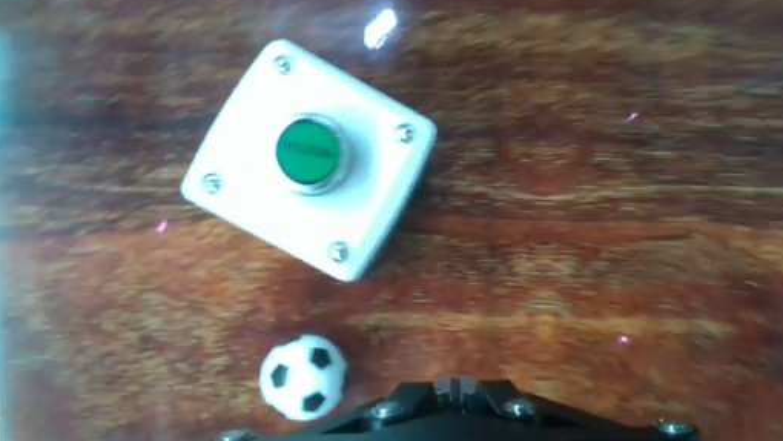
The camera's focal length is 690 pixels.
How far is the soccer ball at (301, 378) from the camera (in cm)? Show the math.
Physical size ≈ 3.5 cm
Edge pixels: (260, 378), (344, 378)
Size in pixels = 344 − 260 = 84 px
Depth = focal length × physical size ÷ size in pixels = 690 × 3.5 ÷ 84 = 28.8 cm
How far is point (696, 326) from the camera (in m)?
0.343
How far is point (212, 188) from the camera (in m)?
0.256
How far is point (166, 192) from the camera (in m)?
0.325
